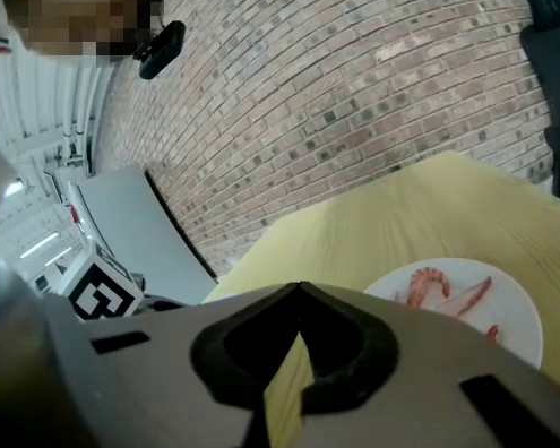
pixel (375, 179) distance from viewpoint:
595 millimetres
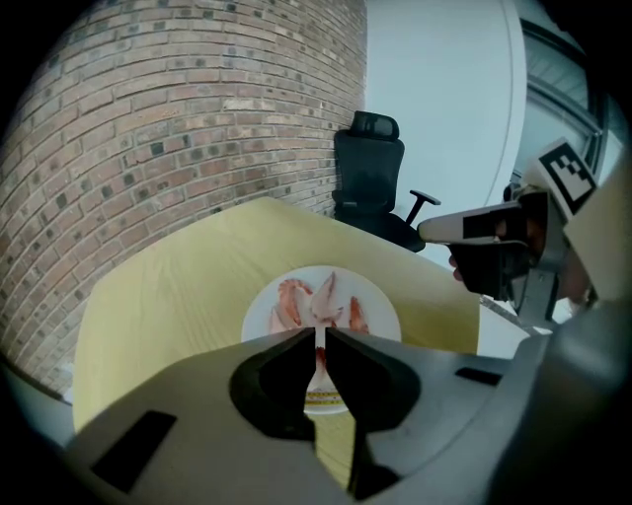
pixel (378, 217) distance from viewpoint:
1023 millimetres
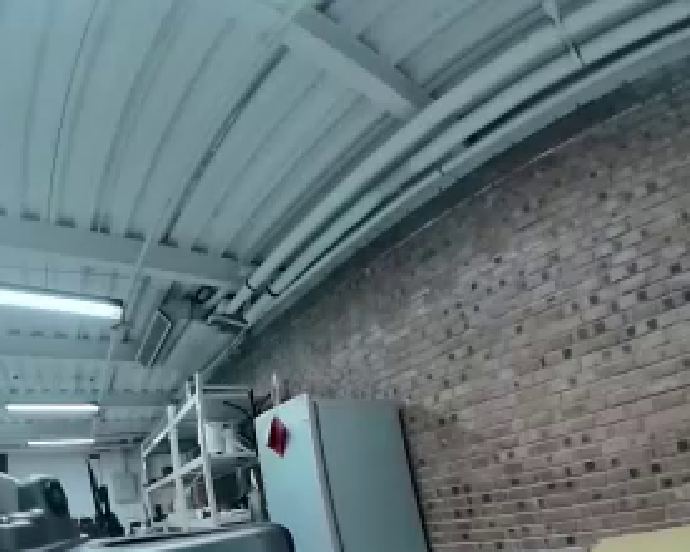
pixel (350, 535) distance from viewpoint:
1449 millimetres
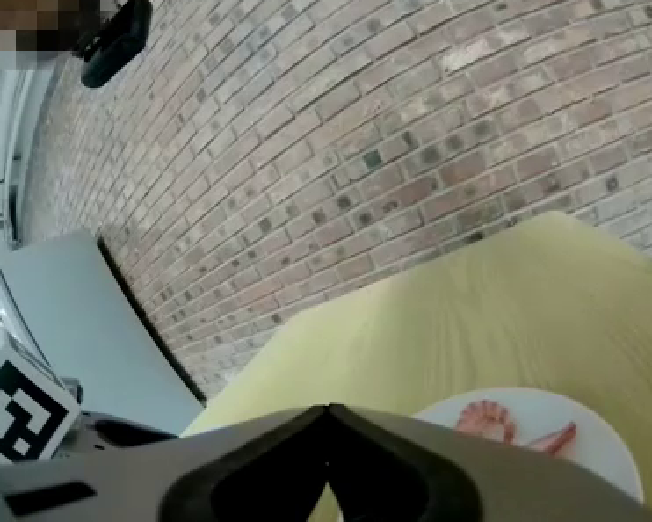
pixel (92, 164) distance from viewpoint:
1036 millimetres
